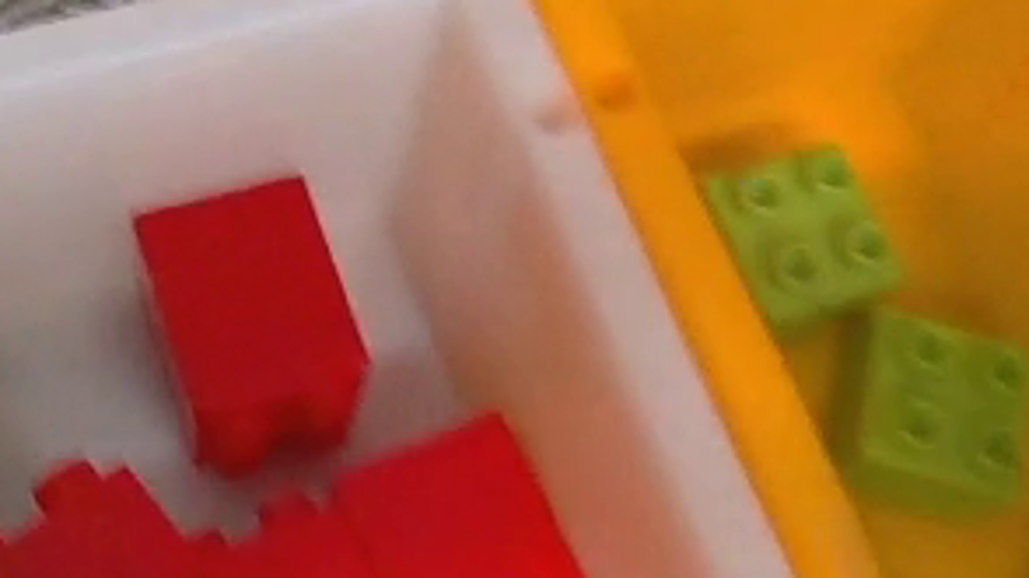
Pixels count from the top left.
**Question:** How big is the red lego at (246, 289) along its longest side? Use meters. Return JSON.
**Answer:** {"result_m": 0.046}

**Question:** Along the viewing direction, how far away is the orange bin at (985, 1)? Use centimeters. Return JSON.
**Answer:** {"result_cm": 26.8}

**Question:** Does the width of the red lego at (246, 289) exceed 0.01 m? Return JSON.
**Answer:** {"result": true}

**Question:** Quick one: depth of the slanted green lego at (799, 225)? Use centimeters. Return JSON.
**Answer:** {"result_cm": 26.5}

